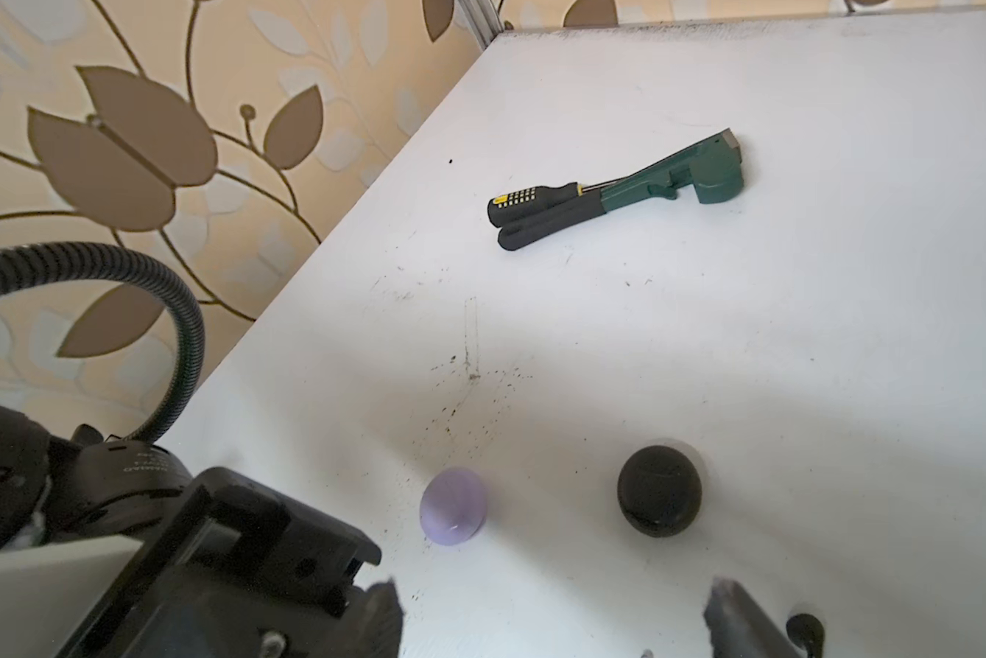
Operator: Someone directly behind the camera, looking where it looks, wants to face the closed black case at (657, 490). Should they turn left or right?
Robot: right
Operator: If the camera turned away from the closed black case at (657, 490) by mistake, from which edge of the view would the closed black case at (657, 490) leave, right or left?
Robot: right
